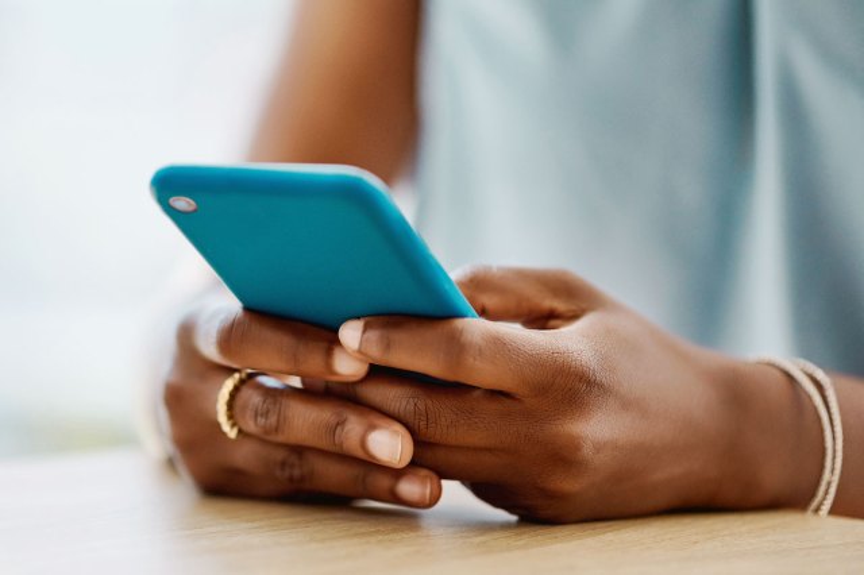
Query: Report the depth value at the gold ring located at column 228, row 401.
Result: 450 mm.
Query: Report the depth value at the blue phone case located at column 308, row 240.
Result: 372 mm.
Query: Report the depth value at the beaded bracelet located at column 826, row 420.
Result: 450 mm.
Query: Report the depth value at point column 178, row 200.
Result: 374 mm.
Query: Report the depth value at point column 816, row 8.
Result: 545 mm.
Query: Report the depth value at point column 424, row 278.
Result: 371 mm.
